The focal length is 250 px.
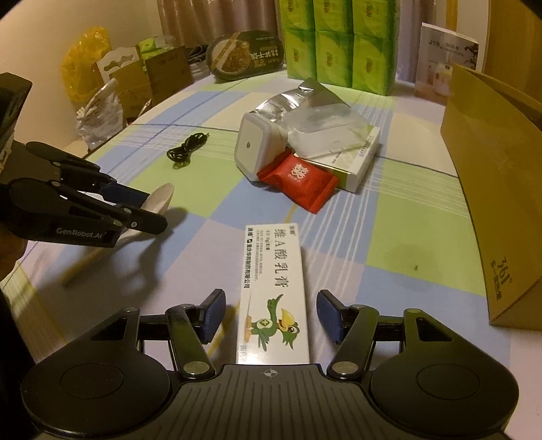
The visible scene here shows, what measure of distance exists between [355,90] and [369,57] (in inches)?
3.37

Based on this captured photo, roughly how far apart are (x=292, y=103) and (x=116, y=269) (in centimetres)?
27.6

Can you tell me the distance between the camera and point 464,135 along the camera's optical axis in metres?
0.23

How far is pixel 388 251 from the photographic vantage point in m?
0.20

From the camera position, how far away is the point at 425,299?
0.16 metres

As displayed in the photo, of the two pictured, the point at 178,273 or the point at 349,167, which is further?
the point at 349,167

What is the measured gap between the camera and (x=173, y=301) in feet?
0.59

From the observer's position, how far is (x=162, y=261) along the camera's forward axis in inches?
8.19

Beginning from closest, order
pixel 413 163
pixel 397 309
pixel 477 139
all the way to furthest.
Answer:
pixel 397 309
pixel 477 139
pixel 413 163

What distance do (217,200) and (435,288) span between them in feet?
0.72

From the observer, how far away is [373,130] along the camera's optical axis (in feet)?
0.93

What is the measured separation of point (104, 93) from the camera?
833 millimetres

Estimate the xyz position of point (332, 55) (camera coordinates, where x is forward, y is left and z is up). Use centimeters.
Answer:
(43.1, -13.6, 38.7)

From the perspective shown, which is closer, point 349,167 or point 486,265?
point 486,265

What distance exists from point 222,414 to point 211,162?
302mm

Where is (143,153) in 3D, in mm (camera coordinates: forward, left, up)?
(349, 198, 129)

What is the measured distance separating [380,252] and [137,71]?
127.3 cm

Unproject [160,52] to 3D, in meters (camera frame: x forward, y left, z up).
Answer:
(1.060, 0.617, 1.035)

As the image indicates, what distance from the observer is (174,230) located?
23.1cm

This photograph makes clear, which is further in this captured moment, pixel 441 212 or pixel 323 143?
pixel 323 143

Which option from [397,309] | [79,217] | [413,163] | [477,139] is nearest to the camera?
[79,217]

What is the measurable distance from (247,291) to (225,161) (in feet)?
0.70

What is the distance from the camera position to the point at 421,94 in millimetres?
437
